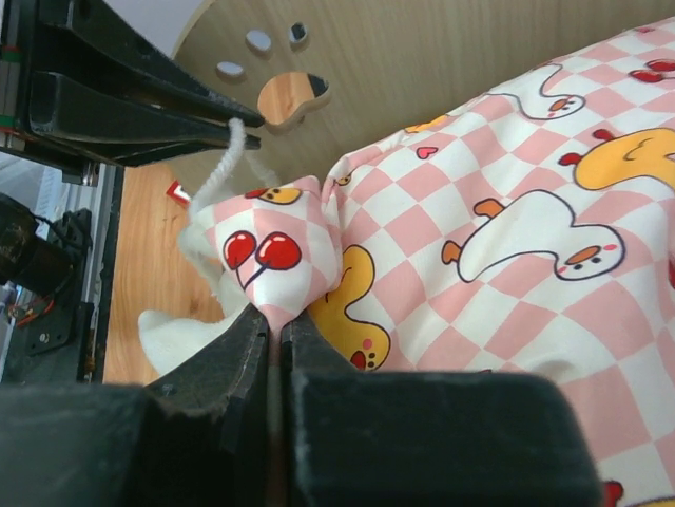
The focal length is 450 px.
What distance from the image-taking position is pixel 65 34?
0.517 ft

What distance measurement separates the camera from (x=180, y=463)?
0.046 m

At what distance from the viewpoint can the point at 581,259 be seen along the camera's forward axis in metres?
0.142

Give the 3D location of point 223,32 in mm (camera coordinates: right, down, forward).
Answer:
(-62, -119, 237)

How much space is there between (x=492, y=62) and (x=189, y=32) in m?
0.186

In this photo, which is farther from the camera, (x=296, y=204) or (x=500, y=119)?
(x=500, y=119)

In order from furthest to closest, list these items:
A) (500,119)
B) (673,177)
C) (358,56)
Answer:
(358,56) > (500,119) > (673,177)

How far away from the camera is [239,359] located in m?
0.092

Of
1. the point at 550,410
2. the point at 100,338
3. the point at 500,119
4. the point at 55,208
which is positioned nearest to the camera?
the point at 550,410

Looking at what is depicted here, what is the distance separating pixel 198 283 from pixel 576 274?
40.1 cm

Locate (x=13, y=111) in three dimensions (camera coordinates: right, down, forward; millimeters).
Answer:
(-115, -51, 150)

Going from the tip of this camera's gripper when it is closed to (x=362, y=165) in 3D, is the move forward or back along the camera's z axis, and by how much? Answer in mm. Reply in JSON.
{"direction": "forward", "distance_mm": 44}

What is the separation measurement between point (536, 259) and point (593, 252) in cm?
1.6

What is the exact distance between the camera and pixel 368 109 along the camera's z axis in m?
0.304

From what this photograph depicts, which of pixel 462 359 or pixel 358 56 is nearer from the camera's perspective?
pixel 462 359

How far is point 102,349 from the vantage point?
500 millimetres

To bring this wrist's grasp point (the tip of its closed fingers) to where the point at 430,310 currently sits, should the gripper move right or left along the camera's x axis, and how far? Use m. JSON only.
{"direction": "right", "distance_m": 0.048}

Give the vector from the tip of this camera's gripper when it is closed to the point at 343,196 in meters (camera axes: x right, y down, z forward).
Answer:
(0.021, -0.039, 0.028)

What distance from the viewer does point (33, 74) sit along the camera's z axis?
0.152m

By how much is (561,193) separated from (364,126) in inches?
7.00

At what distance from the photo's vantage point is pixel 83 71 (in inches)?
7.00

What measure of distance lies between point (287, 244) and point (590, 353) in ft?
0.286

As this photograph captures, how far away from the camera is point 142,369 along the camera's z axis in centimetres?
44.7

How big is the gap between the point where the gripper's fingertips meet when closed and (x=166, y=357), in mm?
56

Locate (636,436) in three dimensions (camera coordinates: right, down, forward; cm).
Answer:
(7.6, 4.7, 12.2)

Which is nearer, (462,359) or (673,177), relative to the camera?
(462,359)
